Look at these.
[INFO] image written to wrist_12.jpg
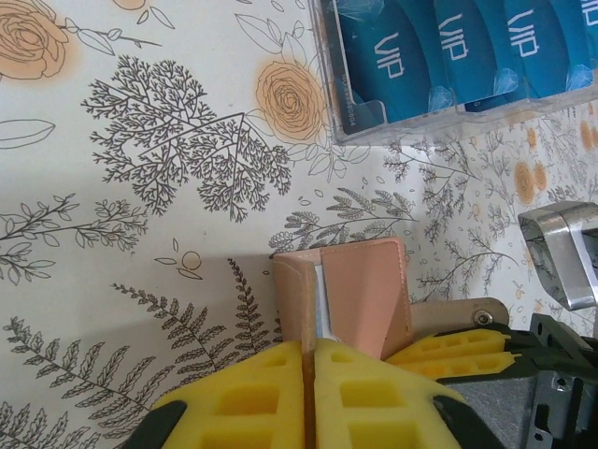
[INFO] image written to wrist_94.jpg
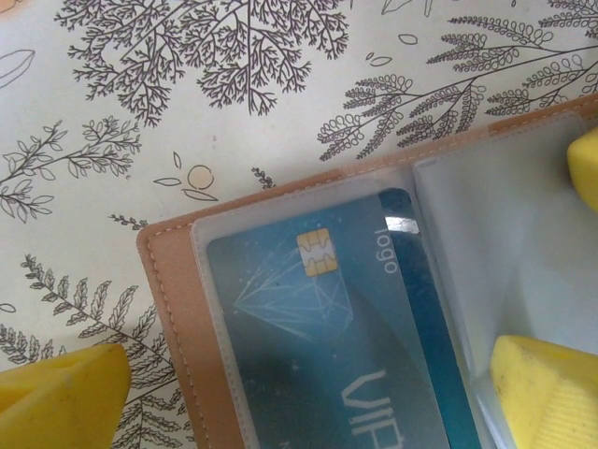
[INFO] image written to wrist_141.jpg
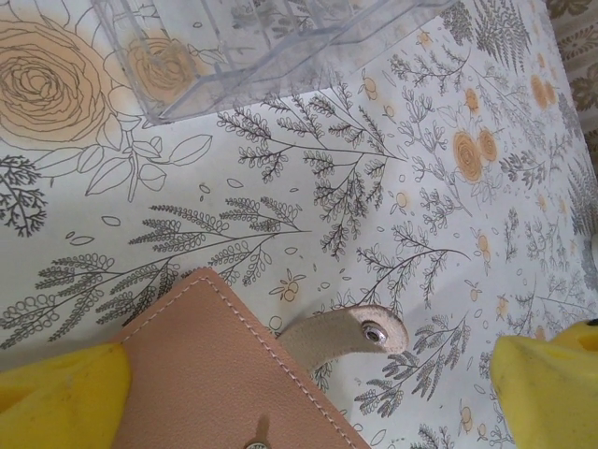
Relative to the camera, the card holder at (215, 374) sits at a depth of 10.4 cm.
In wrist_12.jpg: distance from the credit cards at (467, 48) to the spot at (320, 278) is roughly 13.1 cm
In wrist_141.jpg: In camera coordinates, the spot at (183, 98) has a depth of 13.8 cm.
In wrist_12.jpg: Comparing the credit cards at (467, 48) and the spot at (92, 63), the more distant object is the credit cards at (467, 48).
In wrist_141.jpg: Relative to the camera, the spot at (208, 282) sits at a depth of 11.3 cm.
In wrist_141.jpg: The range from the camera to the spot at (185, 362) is 10.3 cm.
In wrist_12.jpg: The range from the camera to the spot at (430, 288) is 22.9 cm.
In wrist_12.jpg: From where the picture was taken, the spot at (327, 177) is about 18.6 cm away.
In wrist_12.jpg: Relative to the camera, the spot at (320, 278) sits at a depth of 17.3 cm.
